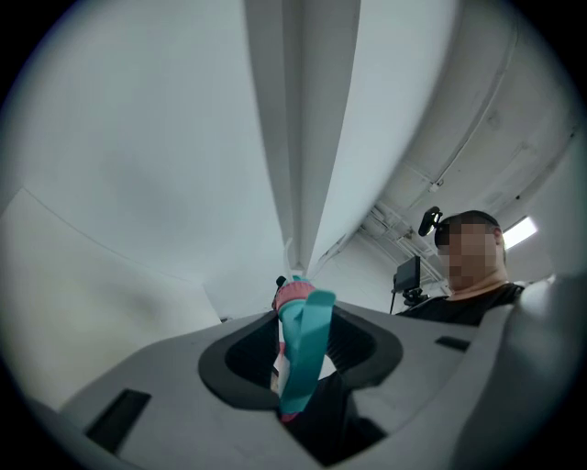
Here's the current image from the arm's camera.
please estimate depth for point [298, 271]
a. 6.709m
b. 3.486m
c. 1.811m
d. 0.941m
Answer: c
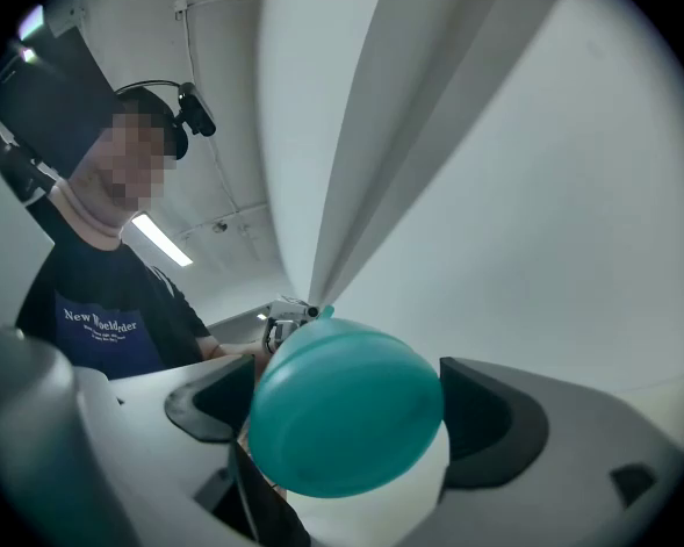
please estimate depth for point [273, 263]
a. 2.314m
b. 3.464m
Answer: b
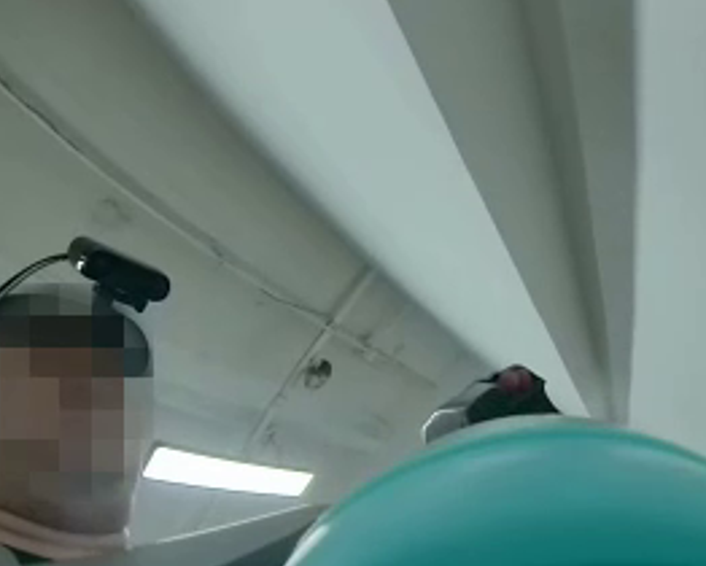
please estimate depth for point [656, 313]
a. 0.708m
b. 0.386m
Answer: a
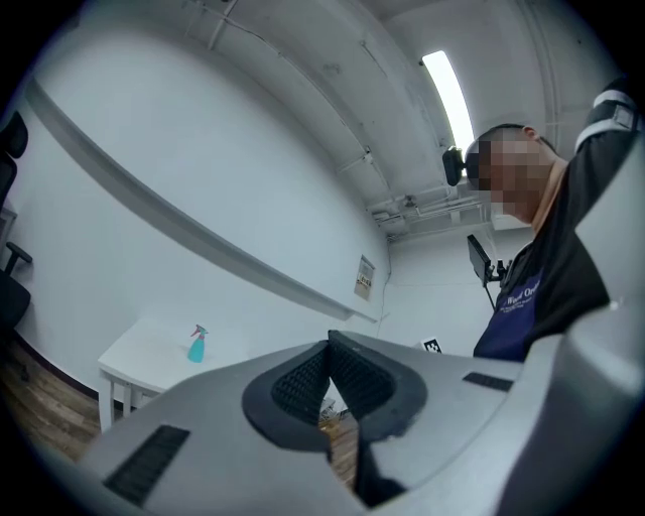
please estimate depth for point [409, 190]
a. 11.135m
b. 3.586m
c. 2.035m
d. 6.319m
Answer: c
